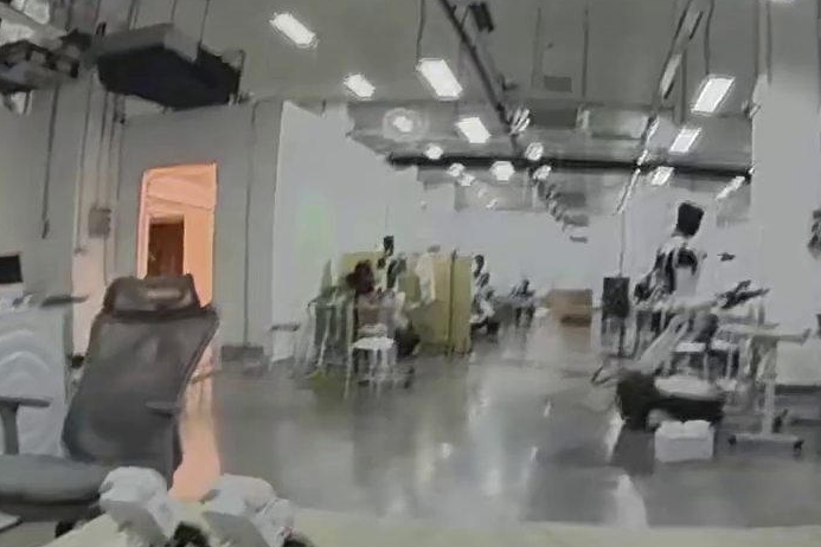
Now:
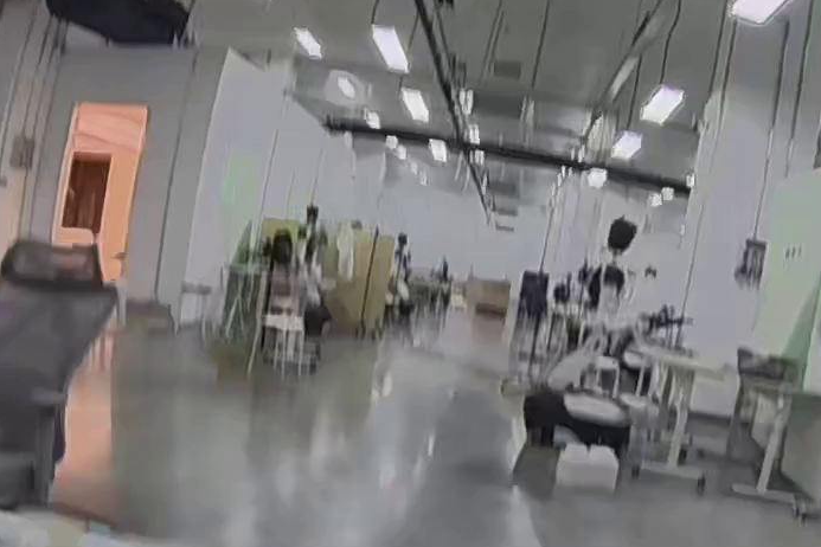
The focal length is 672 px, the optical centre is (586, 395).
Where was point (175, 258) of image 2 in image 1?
[261, 302]
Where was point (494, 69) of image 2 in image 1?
[544, 84]
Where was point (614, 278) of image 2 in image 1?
[687, 261]
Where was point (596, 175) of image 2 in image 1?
[661, 174]
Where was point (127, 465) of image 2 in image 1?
hidden
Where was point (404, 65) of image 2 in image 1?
[456, 93]
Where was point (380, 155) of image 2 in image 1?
[447, 184]
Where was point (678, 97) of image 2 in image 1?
[726, 85]
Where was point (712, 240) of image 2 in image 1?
[777, 214]
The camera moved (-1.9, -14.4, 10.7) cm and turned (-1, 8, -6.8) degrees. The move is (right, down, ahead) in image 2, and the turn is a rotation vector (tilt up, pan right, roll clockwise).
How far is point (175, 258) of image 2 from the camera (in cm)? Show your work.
In image 1: (261, 302)
Lens distortion: too large to triangulate
Depth by eye ≈ 599.8 cm
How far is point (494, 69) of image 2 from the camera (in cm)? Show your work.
In image 1: (544, 84)
Lens distortion: too large to triangulate
Depth by eye ≈ 817.8 cm
